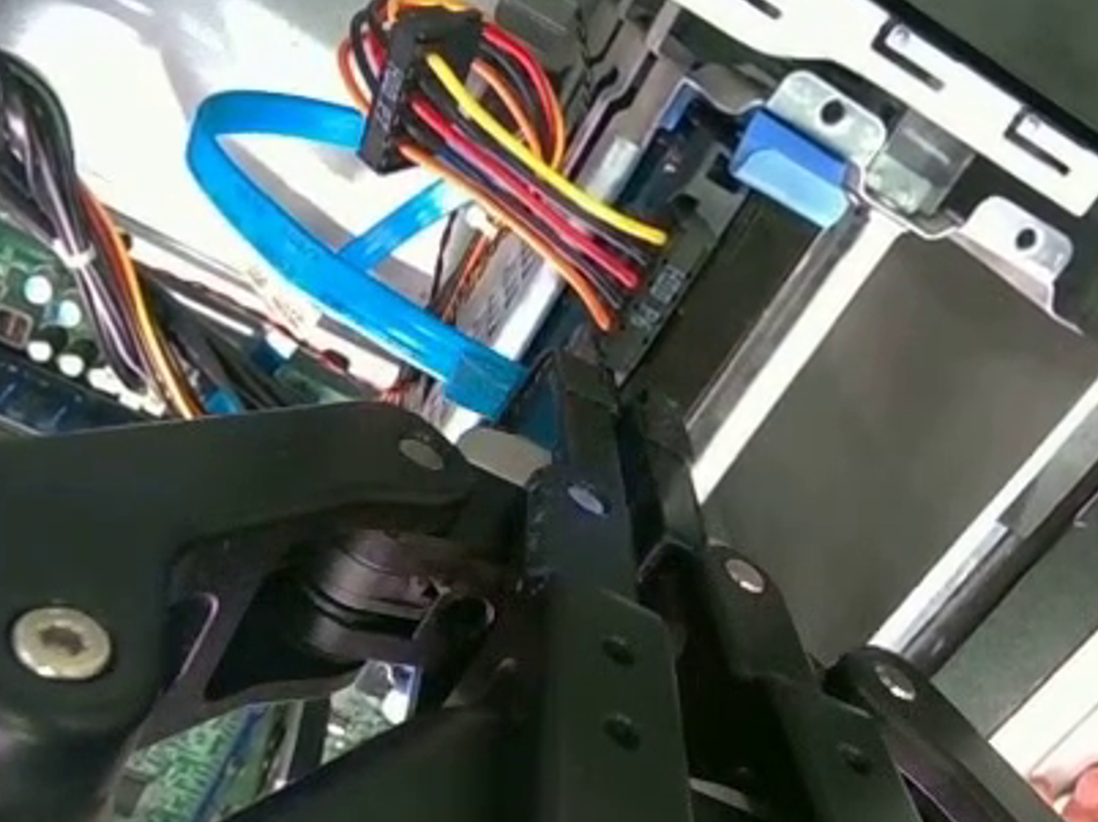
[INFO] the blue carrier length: 0.017 meters
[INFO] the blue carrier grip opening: 0.010 meters
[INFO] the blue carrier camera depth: 0.152 meters
